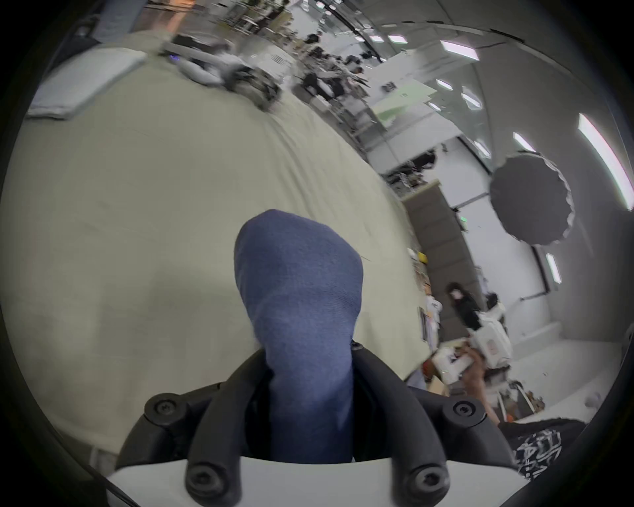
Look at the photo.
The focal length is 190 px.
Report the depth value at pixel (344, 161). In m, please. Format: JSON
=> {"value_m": 0.747}
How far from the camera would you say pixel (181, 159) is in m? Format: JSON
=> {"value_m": 0.210}
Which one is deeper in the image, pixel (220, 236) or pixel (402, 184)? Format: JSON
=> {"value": "pixel (402, 184)"}
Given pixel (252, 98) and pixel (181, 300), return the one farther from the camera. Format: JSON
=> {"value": "pixel (252, 98)"}
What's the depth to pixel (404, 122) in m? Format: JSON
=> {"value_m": 2.803}
